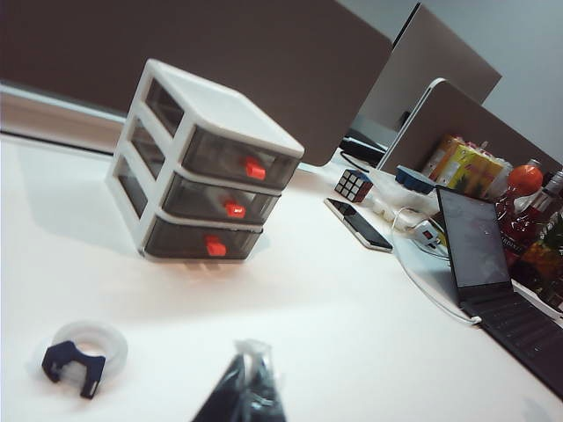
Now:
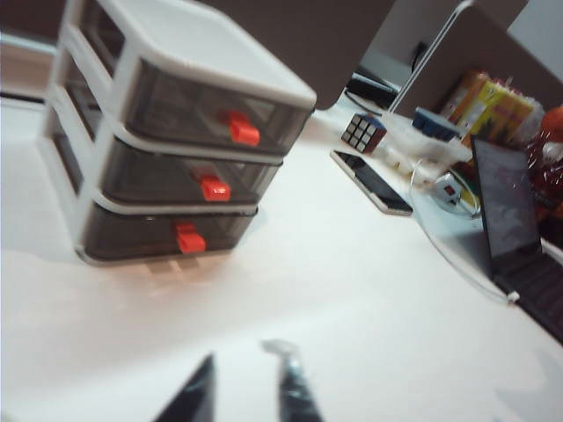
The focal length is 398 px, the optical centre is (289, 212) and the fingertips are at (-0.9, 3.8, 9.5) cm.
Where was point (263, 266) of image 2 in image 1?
[266, 274]
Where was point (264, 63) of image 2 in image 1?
[269, 127]
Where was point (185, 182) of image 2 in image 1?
[215, 205]
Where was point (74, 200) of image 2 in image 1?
[136, 218]
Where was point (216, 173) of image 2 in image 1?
[236, 200]
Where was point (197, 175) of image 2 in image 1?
[223, 200]
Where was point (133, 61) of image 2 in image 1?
[189, 125]
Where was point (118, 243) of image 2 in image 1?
[168, 245]
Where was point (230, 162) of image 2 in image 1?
[245, 192]
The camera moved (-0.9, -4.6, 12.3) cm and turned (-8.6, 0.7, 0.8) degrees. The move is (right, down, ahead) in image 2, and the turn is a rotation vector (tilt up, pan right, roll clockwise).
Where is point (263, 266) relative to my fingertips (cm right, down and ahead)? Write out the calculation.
Same point in image 1: (266, 274)
Lens distortion: small
Without the rotation = (266, 274) rotated by (8.6, -0.7, -0.8) degrees = (262, 214)
Parallax in y = 214 − 266 = -52 px
Pixels from centre = 214 − 212 = 2 px
Depth = (focal length × move down − pixels from centre × move ahead) ÷ parallax = (398 × (-4.6) − 2 × 12.3) ÷ (-52) = (-1830.8 − 24.6) ÷ (-52) = -1855.4 ÷ (-52) = 35.7 cm
Right of the camera = (x − centre x) × depth ÷ focal length = (263 − 289) × 35.7 ÷ 398 = -2.3 cm
Down from the camera = (y − centre y) × depth ÷ focal length = (266 − 212) × 35.7 ÷ 398 = 4.8 cm
Offset = (right, down, depth) − fingertips = (-2.3, 4.8, 35.7) − (-0.9, 3.8, 9.5) = (-1.4, 1.0, 26.2) cm
Is that point where the fingertips would close? no
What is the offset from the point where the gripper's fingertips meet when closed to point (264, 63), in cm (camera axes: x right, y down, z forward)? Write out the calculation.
Same point in image 1: (269, 127)
Lens distortion: small
Without the rotation = (269, 127) rotated by (8.6, -0.7, -0.8) degrees = (261, 62)
Parallax in x = 261 − 264 = -3 px, too small to triangulate
Depth by eye ≈ 30.2 cm
Right of the camera = (x − centre x) × depth ÷ focal length = (264 − 289) × 30.2 ÷ 398 = -1.9 cm
Down from the camera = (y − centre y) × depth ÷ focal length = (63 − 212) × 30.2 ÷ 398 = -11.3 cm
Offset = (right, down, depth) − fingertips = (-1.9, -11.3, 30.2) − (-0.9, 3.8, 9.5) = (-1.0, -15.1, 20.7) cm
Is that point where the fingertips would close? no
